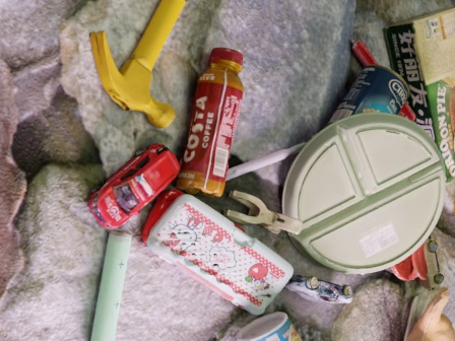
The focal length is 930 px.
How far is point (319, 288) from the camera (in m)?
1.22
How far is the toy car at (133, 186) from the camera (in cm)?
105.7
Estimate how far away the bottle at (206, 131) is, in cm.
111.1
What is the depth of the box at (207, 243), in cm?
112.2
